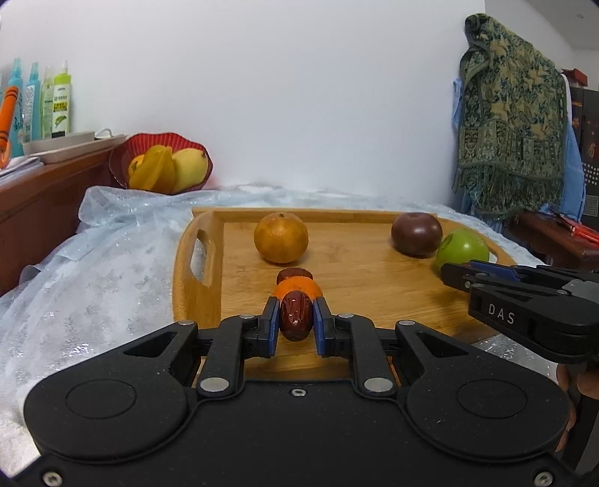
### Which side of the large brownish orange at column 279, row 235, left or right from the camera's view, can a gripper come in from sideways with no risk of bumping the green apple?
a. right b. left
b.

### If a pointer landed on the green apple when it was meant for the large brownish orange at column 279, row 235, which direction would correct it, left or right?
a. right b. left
b.

